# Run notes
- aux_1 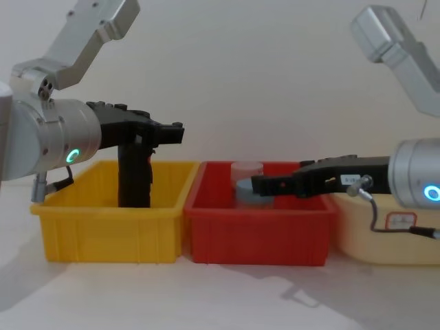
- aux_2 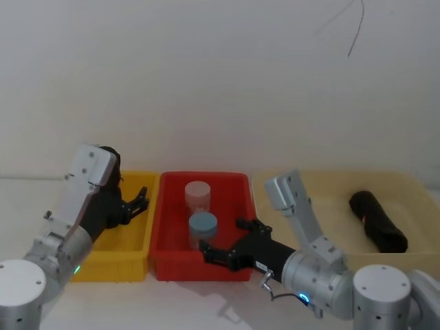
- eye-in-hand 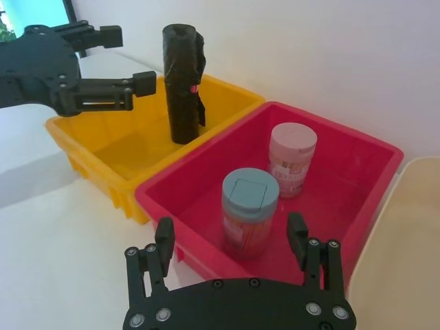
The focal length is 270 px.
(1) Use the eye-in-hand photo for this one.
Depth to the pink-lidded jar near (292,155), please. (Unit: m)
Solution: Around 0.283 meters
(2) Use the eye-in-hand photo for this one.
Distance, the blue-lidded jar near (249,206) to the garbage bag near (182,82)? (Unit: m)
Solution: Around 0.199 meters
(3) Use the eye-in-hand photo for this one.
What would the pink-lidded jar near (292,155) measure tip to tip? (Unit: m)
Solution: Around 0.078 meters
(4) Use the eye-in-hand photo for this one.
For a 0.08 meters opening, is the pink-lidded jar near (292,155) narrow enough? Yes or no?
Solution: Yes
